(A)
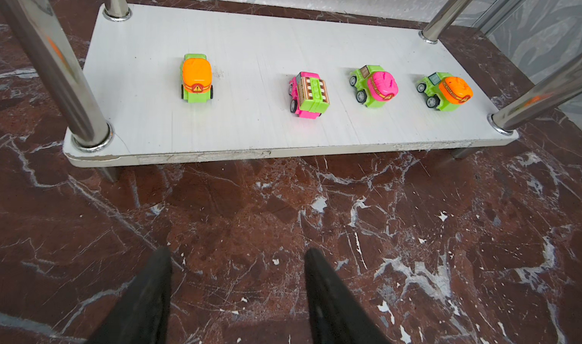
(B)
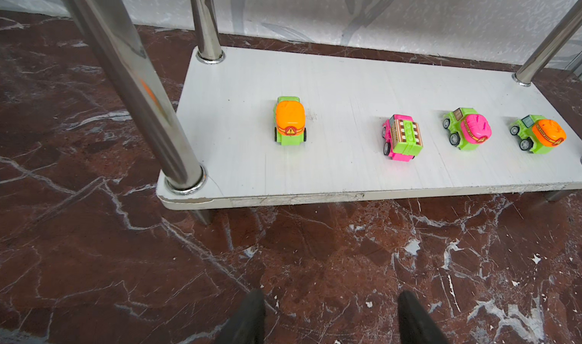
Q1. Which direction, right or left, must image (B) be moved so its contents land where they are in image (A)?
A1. left

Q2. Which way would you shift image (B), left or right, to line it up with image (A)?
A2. left

